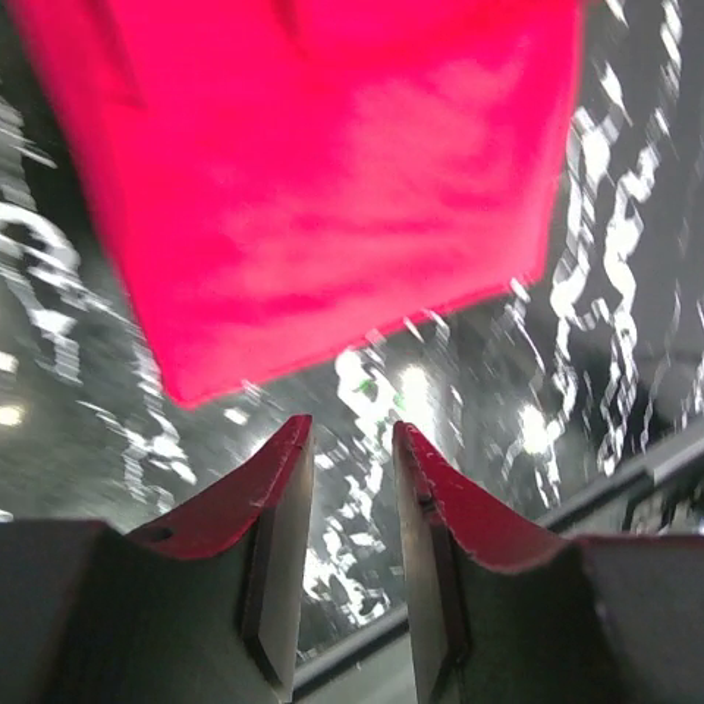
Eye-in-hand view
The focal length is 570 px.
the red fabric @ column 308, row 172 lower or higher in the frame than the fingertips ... higher
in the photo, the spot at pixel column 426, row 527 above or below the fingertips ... below
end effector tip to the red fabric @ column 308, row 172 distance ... 3.7 inches
